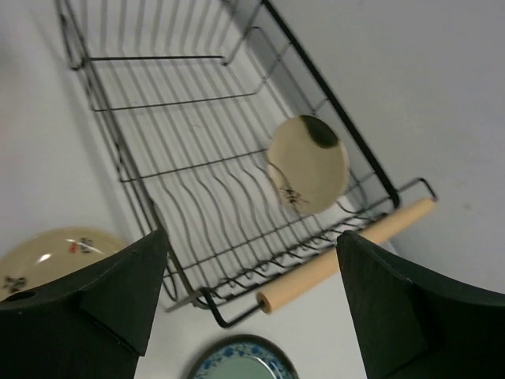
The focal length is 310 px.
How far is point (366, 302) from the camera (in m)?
0.113
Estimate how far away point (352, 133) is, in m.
0.448
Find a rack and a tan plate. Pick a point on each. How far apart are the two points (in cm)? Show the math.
Rack: at (192, 82), depth ≈ 55.7 cm
Tan plate: at (308, 155), depth ≈ 47.6 cm
Offset in the image plane ≈ 24.2 cm
Depth offset = 55.7 − 47.6 = 8.1 cm
Distance = √(offset in the image plane² + depth offset²) = √(24.2² + 8.1²) = 25.5 cm
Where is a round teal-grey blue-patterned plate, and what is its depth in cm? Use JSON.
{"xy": [239, 357], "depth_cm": 37.4}
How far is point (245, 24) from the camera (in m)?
0.729
